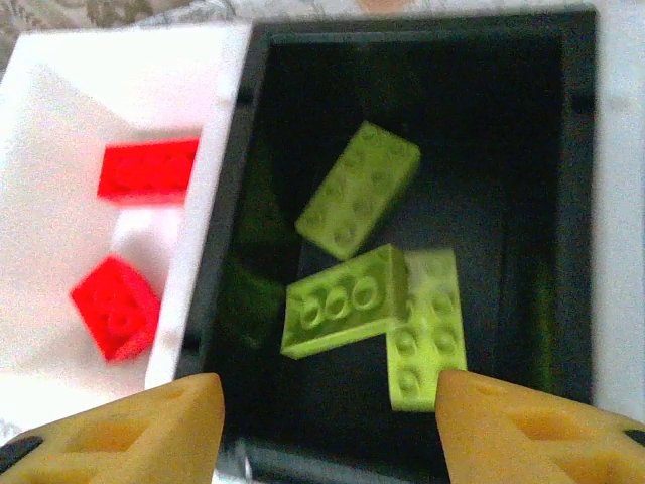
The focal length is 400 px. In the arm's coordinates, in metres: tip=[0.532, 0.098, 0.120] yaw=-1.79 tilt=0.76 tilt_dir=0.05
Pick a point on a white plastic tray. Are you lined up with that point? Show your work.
White plastic tray: pixel (60, 111)
Going straight down, the gripper lands at: (378, 375)
Offset right in the picture ≈ -0.145 m
Offset up in the picture ≈ 0.128 m
Picture right, in the arm's axes = (cos(yaw), sin(yaw)) = (cos(-1.79), sin(-1.79)) = (-0.217, -0.976)
Picture up, in the arm's axes = (-sin(yaw), cos(yaw)) = (0.976, -0.217)
Move = offset right × picture right + offset up × picture up = -0.145 × (-0.217, -0.976) + 0.128 × (0.976, -0.217) = (0.156, 0.114) m
New position = tip + move = (0.532, 0.098) + (0.156, 0.114) = (0.688, 0.212) m
Length of the move = √(0.156² + 0.114²) = 0.193 m
Lined up (within 0.02 m)? 0.193 ≥ 0.02, so no
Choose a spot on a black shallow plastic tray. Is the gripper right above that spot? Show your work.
Black shallow plastic tray: pixel (504, 131)
Going straight down, the gripper lands at: (378, 375)
Offset right in the picture ≈ 0.067 m
Offset up in the picture ≈ 0.106 m
Picture right, in the arm's axes = (cos(yaw), sin(yaw)) = (cos(-1.79), sin(-1.79)) = (-0.217, -0.976)
Picture up, in the arm's axes = (-sin(yaw), cos(yaw)) = (0.976, -0.217)
Move = offset right × picture right + offset up × picture up = 0.067 × (-0.217, -0.976) + 0.106 × (0.976, -0.217) = (0.089, -0.088) m
New position = tip + move = (0.532, 0.098) + (0.089, -0.088) = (0.621, 0.010) m
Length of the move = √(0.089² + (-0.088)²) = 0.125 m
Lined up (within 0.02 m)? 0.125 ≥ 0.02, so no
